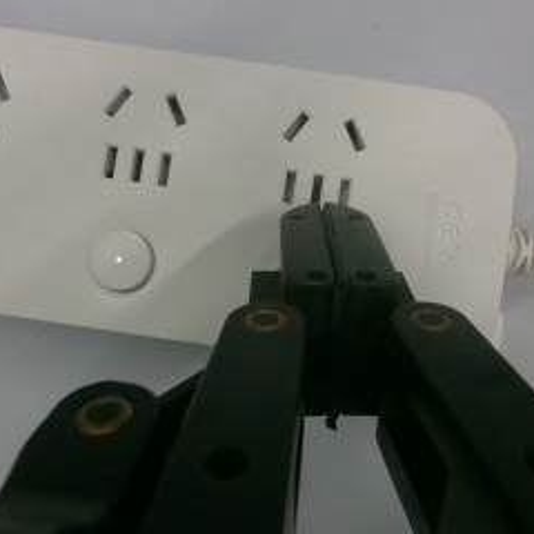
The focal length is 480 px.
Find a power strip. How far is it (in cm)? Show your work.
Position in the image: (63, 176)
Edges: (133, 333), (173, 53)
Apparent size = √((173 − 133)² + (333 − 53)²) = 283 px
Real size ≈ 6.7 cm
Distance = focal length × real size / apparent size = 480 × 6.7 / 283 = 11.4 cm
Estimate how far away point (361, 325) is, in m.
0.08
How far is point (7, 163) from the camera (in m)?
0.11
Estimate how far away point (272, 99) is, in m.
0.11
